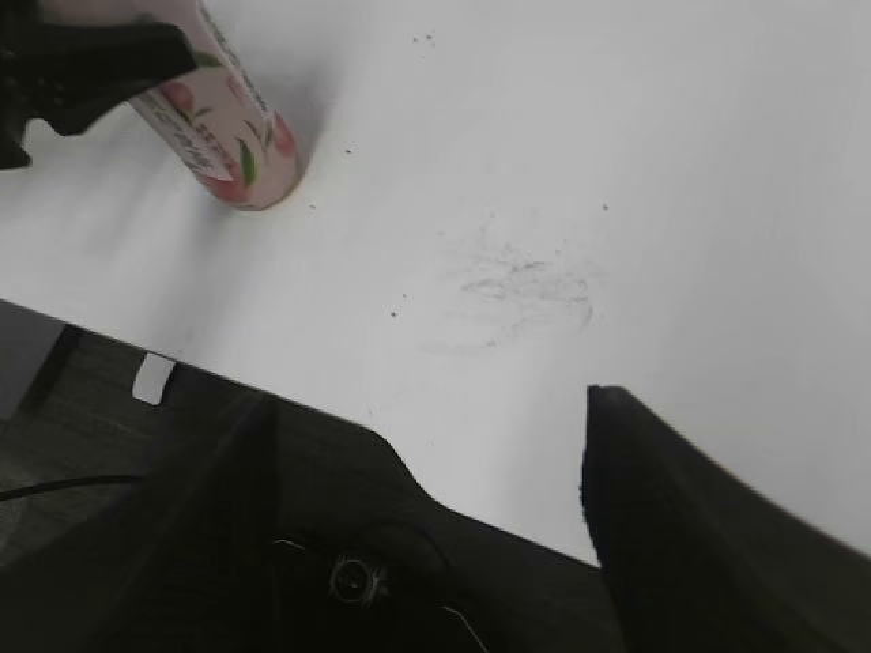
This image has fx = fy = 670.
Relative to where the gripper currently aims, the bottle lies 11cm left and 2cm up.
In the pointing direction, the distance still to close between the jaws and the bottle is 26cm.
